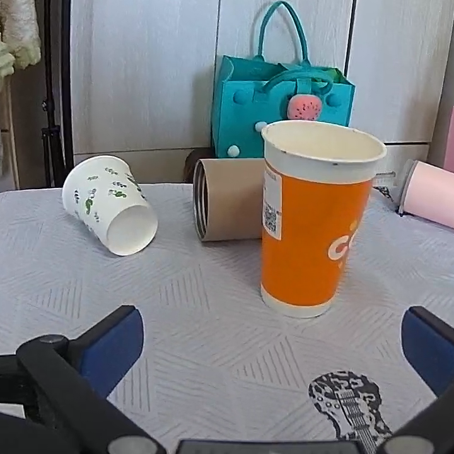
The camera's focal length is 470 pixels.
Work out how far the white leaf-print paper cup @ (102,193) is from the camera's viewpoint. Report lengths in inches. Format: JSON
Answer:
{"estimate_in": 15.2}
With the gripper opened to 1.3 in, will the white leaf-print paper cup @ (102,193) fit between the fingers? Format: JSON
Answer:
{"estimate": false}
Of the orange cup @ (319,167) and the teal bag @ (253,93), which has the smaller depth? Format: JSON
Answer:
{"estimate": "orange cup"}
